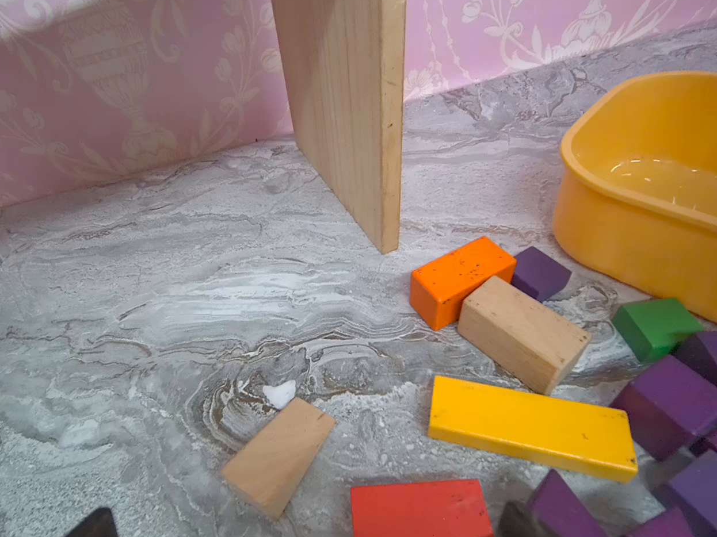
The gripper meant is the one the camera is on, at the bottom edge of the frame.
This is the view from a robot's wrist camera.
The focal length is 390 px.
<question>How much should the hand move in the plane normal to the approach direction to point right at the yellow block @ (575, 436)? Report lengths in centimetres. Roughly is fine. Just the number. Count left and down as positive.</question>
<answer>-13, 5</answer>
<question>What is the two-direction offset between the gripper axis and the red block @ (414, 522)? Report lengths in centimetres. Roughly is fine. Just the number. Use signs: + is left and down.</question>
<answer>-5, 7</answer>
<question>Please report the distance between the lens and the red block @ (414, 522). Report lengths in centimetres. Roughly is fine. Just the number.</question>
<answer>17</answer>
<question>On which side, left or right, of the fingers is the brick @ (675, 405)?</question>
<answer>right</answer>
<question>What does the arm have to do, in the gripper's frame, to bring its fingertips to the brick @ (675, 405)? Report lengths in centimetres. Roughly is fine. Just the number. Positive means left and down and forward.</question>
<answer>-17, 3, 7</answer>
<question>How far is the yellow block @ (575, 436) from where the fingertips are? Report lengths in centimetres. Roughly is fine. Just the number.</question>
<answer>16</answer>
